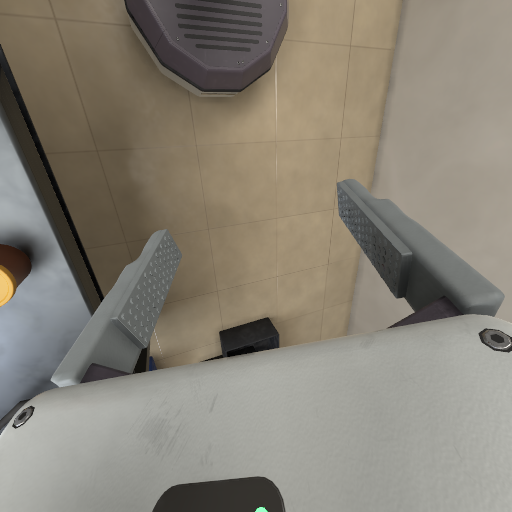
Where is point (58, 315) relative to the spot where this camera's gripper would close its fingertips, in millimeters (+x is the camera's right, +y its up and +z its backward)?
(-383, -137, -308)

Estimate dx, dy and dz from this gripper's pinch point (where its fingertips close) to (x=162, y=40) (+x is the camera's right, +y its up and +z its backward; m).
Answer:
(-0.284, 0.638, -0.564)

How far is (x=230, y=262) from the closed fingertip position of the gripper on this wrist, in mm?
1229

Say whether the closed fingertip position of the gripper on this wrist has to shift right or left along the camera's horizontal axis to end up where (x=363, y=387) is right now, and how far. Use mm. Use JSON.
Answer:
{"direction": "right", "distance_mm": 20}

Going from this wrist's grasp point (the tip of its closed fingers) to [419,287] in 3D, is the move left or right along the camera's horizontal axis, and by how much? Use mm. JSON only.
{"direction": "right", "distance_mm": 56}

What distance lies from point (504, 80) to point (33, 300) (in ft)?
5.164

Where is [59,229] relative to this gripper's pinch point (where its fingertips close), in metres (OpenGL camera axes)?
(-0.342, 0.025, -0.262)

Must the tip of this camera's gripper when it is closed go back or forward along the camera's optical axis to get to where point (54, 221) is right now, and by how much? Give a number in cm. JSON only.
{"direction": "forward", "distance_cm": 25.1}

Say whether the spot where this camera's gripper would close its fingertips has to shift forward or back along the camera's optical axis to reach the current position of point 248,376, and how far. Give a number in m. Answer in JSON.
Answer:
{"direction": "back", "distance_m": 0.100}

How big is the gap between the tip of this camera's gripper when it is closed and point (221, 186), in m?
1.091

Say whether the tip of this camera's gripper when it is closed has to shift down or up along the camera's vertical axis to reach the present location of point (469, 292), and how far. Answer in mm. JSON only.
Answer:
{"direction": "down", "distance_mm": 30}

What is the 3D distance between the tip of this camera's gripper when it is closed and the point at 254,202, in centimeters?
115.5

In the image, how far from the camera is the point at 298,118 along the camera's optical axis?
117.1cm

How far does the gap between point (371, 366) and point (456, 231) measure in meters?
1.416

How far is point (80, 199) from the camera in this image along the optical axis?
98.6 centimetres

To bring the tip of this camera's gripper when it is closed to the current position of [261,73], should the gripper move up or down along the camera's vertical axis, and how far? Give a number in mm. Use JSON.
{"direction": "up", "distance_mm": 664}

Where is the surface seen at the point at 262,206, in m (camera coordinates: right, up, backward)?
(0.036, 0.276, -1.293)

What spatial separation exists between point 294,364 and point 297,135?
1.344 metres

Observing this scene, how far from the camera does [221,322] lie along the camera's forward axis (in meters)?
1.518

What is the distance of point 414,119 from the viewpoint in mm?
1178
